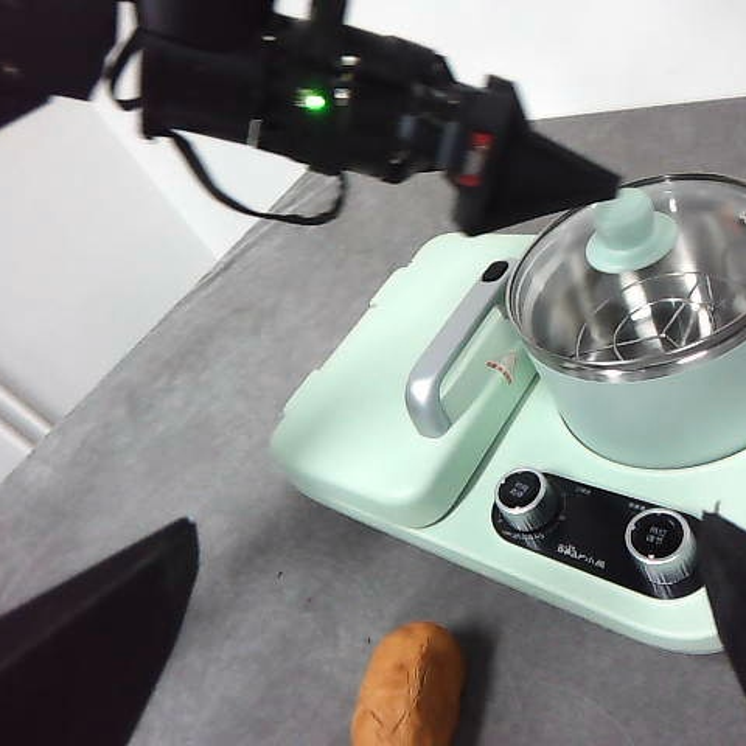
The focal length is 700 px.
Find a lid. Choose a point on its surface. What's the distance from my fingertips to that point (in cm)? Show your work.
Where the fingertips would meet: pixel (453, 539), depth ≈ 12.3 cm
Lid: pixel (650, 280), depth ≈ 38.3 cm
Forward = object depth - fingertip depth = 38.3 - 12.3 = 26.0 cm
Right of the fingertips ≈ 11.0 cm
Down from the fingertips ≈ -7.9 cm
Straight-line distance = √(forward² + right² + down²) = √(26.0² + 11.0² + (-7.9)²) = 29.3 cm
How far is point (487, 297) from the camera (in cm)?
46.9
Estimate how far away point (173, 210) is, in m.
1.581
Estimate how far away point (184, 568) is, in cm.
11.8
